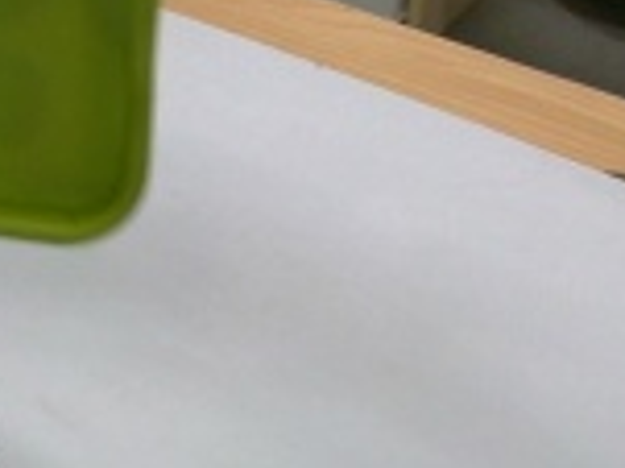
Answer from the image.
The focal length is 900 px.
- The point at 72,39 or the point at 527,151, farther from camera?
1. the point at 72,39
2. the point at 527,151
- 2
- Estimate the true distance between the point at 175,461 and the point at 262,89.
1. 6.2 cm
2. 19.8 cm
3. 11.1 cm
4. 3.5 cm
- 2
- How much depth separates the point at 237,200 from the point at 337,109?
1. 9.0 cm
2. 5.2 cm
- 2
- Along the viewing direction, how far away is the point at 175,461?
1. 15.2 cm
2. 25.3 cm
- 2
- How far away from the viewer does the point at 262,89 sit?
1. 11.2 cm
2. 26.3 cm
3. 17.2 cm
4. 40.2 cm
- 4
